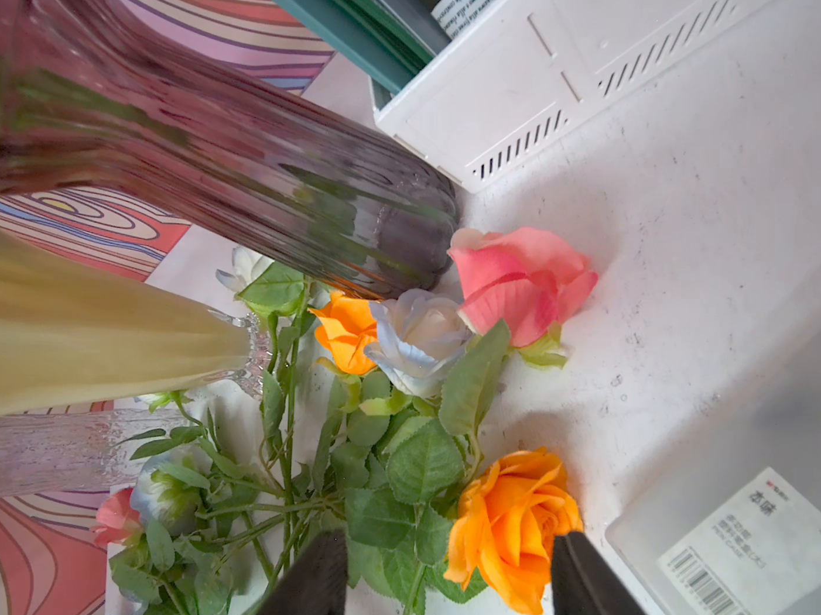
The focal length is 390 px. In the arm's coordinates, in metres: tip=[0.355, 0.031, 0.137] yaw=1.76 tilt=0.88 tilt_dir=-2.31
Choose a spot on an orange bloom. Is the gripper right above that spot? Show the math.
Orange bloom: at (516, 505)
Spot straight below the gripper: (609, 483)
Offset right in the image: about -0.029 m
Offset up in the image: about -0.007 m
Image right, in the arm's axes = (cos(yaw), sin(yaw)) = (cos(1.76), sin(1.76)) = (-0.188, 0.982)
Image up, in the arm's axes = (-sin(yaw), cos(yaw)) = (-0.982, -0.188)
Move = offset right * image right + offset up * image up = -0.029 * (-0.188, 0.982) + (-0.007) * (-0.982, -0.188) = (0.012, -0.027) m
Target = tip + move = (0.355, 0.031) + (0.012, -0.027) = (0.367, 0.004) m
Distance to move = sqrt(0.012^2 + (-0.027)^2) = 0.030 m
Lined up (within 0.02 m)? 0.030 >= 0.02, so no
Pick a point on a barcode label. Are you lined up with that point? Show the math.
Barcode label: at (687, 567)
Spot straight below the gripper: (609, 483)
Offset right in the image: about 0.035 m
Offset up in the image: about -0.024 m
Image right, in the arm's axes = (cos(yaw), sin(yaw)) = (cos(1.76), sin(1.76)) = (-0.188, 0.982)
Image up, in the arm's axes = (-sin(yaw), cos(yaw)) = (-0.982, -0.188)
Move = offset right * image right + offset up * image up = 0.035 * (-0.188, 0.982) + (-0.024) * (-0.982, -0.188) = (0.017, 0.039) m
Target = tip + move = (0.355, 0.031) + (0.017, 0.039) = (0.372, 0.070) m
Distance to move = sqrt(0.017^2 + 0.039^2) = 0.043 m
Lined up (within 0.02 m)? 0.043 >= 0.02, so no
